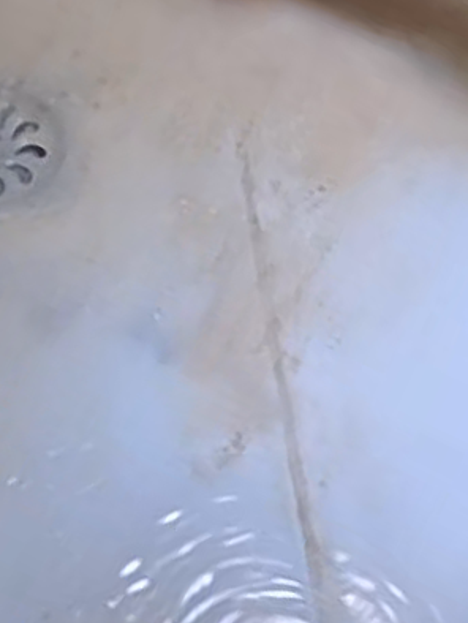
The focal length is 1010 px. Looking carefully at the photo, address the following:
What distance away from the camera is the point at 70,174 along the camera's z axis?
52.5 cm

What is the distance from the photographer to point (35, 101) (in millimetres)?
542

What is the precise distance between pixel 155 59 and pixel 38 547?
27.1 centimetres

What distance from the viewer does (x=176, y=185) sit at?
0.52 meters

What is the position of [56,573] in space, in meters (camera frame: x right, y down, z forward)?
(-0.075, 0.111, 0.425)

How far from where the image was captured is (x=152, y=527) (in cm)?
43.4

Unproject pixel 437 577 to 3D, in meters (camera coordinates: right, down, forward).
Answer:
(0.088, 0.116, 0.428)

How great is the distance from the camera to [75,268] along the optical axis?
0.50 m

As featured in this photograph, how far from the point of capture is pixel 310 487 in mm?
444

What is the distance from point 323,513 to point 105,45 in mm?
282

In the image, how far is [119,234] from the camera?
1.657 ft

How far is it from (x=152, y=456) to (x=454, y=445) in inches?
5.42

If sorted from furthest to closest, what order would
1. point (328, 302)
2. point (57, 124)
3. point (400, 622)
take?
point (57, 124) → point (328, 302) → point (400, 622)

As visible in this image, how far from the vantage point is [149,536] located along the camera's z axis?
1.417 ft

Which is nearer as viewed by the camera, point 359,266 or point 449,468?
point 449,468

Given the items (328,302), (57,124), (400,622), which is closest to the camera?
(400,622)

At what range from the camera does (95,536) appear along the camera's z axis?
1.418 ft

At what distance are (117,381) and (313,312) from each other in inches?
3.88

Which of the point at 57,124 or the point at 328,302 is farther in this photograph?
the point at 57,124

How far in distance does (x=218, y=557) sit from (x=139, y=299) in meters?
0.13

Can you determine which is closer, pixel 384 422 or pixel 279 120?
pixel 384 422

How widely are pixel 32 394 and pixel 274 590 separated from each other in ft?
0.46

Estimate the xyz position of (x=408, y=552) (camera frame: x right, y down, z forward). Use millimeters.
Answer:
(76, 106, 433)
